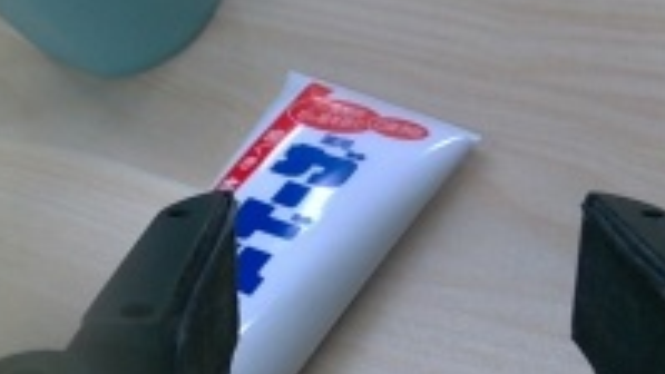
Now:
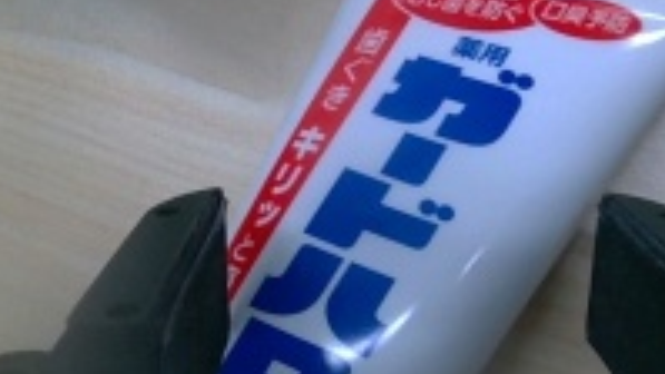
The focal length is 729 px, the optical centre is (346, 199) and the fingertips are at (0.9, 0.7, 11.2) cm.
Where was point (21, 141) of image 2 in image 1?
[26, 214]
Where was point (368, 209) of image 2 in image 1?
[261, 219]
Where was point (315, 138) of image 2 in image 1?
[233, 183]
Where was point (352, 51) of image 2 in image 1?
[261, 140]
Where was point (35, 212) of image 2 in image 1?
[27, 260]
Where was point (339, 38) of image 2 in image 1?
[254, 135]
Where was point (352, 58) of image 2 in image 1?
[261, 143]
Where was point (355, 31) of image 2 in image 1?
[265, 130]
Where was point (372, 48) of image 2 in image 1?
[273, 138]
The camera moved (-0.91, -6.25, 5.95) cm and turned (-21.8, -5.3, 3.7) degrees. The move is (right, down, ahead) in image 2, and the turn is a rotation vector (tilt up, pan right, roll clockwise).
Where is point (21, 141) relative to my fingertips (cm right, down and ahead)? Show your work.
Match in image 1: (26, 214)
Lens distortion: small
Corrected for the turn = (26, 214) rotated by (21.8, 5.3, -3.7) degrees = (80, -51)
Disparity in y = -51 - 141 = -192 px
Pixels from centre = -51 - 199 = -250 px
Depth = (focal length * move down - pixels from centre * move ahead) / disparity = (729 * (-6.25) - (-250) * 5.95) / (-192) = (-4556.25 - (-1487.5)) / (-192) = -3068.75 / (-192) = 16.0 cm
Right of the camera = (x - centre x) * depth / focal length = (21 - 346) * 16.0 / 729 = -7.1 cm
Down from the camera = (y - centre y) * depth / focal length = (141 - 199) * 16.0 / 729 = -1.3 cm
Offset = (right, down, depth) - fingertips = (-7.1, -1.3, 16.0) - (0.9, 0.7, 11.2) = (-8.0, -2.0, 4.8) cm
Between the fingers? no
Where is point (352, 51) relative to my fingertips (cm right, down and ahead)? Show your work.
Match in image 1: (261, 140)
Lens distortion: small
Corrected for the turn = (261, 140) rotated by (21.8, 5.3, -3.7) degrees = (310, -157)
Disparity in y = -157 - 51 = -208 px
Pixels from centre = -157 - 199 = -356 px
Depth = (focal length * move down - pixels from centre * move ahead) / disparity = (729 * (-6.25) - (-356) * 5.95) / (-208) = (-4556.25 - (-2118.2)) / (-208) = -2438.05 / (-208) = 11.7 cm
Right of the camera = (x - centre x) * depth / focal length = (352 - 346) * 11.7 / 729 = 0.1 cm
Down from the camera = (y - centre y) * depth / focal length = (51 - 199) * 11.7 / 729 = -2.4 cm
Offset = (right, down, depth) - fingertips = (0.1, -2.4, 11.7) - (0.9, 0.7, 11.2) = (-0.8, -3.1, 0.5) cm
Between the fingers? no
